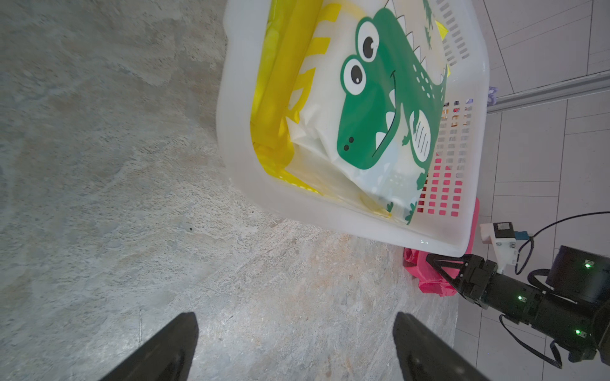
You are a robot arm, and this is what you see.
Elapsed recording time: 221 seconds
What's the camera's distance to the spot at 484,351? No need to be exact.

621 mm.

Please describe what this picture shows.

A white plastic basket holding a yellow item and a packet with a green cartoon crocodile rests on a mottled grey surface, with a black robotic arm and gripper at the right.

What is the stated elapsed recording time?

221 seconds

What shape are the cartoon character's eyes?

Round

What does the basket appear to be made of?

The basket appears to be made of plastic.

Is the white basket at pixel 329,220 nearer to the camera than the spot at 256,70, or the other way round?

The spot at 256,70.

